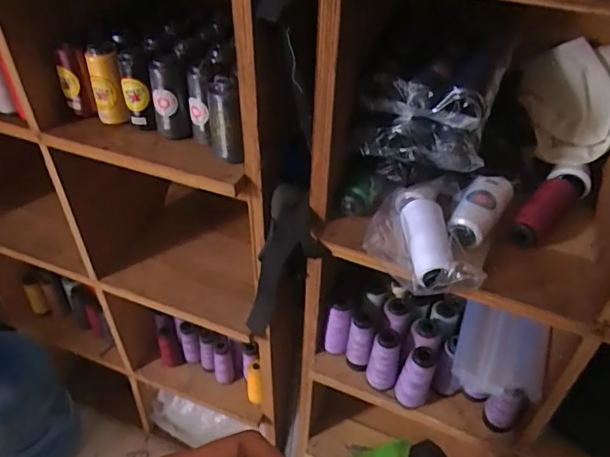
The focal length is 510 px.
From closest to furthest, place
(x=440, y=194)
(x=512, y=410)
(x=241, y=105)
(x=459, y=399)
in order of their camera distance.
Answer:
(x=241, y=105) → (x=440, y=194) → (x=512, y=410) → (x=459, y=399)

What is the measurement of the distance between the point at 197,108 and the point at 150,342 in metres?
0.654

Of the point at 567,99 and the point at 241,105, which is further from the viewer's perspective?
the point at 567,99

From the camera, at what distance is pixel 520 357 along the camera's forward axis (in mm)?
699

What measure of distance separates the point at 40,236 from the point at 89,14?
1.681 feet

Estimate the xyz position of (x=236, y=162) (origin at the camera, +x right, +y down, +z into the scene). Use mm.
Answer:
(-92, -88, 678)

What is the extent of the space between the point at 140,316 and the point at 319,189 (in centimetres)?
64.0

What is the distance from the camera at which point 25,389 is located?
47.72 inches

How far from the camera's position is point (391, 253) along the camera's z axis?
1.922ft

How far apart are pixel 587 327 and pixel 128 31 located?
0.705 m

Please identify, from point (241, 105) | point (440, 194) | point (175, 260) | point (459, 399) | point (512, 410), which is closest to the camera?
point (241, 105)

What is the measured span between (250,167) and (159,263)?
1.371ft

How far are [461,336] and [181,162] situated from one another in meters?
0.460

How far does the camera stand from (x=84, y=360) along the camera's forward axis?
1216 mm

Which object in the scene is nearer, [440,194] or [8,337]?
[440,194]

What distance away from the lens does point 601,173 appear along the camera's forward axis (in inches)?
26.17

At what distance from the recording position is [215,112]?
2.078ft

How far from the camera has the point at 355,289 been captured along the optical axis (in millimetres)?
803

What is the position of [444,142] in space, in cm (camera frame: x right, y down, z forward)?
(15.7, -9.7, 57.4)

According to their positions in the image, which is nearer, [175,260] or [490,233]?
[490,233]

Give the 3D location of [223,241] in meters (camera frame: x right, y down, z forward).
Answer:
(-0.165, 0.026, 1.030)

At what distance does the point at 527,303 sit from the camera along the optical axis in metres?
0.590

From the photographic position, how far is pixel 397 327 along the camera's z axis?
0.767m
